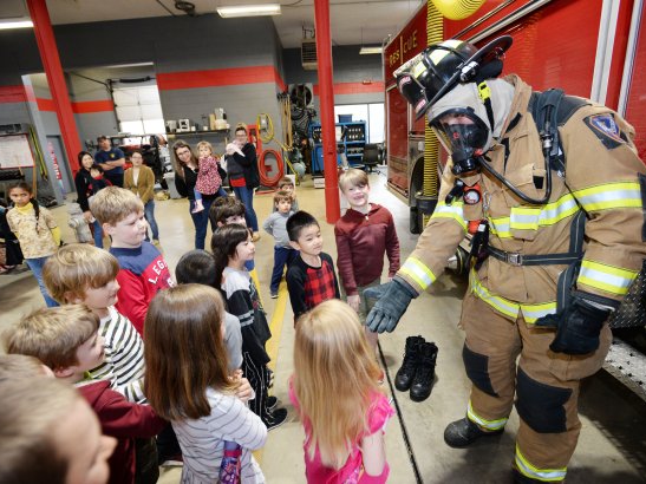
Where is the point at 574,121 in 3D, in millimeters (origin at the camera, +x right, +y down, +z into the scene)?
(992, -478, 1417)

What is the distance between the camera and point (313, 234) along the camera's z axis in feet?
7.62

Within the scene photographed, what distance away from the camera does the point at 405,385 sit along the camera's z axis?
2.66 metres

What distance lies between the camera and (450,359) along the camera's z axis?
9.80 ft

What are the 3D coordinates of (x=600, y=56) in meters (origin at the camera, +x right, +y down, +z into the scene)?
(1.50, -1.00, 1.94)

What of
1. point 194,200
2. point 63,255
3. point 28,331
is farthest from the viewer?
point 194,200

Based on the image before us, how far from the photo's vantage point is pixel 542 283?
5.05ft

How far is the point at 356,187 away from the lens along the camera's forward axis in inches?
102

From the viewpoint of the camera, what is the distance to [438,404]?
251 centimetres

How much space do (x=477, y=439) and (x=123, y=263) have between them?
2394 mm

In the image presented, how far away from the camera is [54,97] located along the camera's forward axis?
26.6 ft

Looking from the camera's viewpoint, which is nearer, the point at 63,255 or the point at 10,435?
the point at 10,435

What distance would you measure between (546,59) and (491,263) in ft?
5.37

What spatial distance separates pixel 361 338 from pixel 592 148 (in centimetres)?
112

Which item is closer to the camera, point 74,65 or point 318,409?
point 318,409

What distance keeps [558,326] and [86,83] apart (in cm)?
2236

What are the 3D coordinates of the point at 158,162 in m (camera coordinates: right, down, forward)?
(-6.83, -3.31, 14.58)

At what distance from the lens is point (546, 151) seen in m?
1.45

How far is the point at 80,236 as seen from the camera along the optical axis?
599 centimetres

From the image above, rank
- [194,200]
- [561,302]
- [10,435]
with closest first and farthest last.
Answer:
1. [10,435]
2. [561,302]
3. [194,200]

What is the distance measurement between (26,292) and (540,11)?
6.85 meters

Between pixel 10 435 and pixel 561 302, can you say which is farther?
pixel 561 302

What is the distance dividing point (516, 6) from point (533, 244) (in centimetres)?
201
